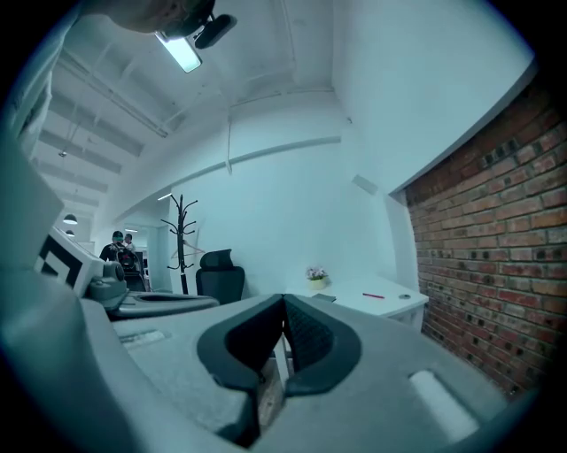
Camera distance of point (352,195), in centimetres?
119.2
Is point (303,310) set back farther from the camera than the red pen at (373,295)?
No
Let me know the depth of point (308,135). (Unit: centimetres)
130.8
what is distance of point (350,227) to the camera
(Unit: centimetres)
115.2
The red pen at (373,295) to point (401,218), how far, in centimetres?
72.1
